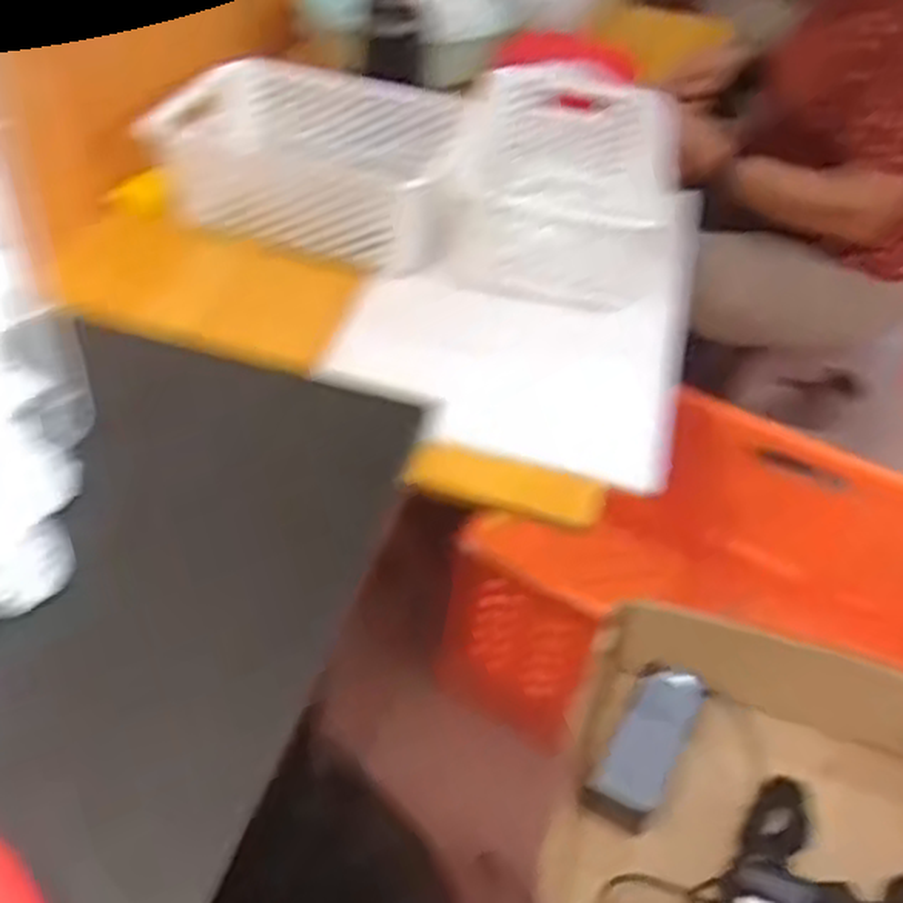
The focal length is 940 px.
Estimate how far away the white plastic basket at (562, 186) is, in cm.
104.7
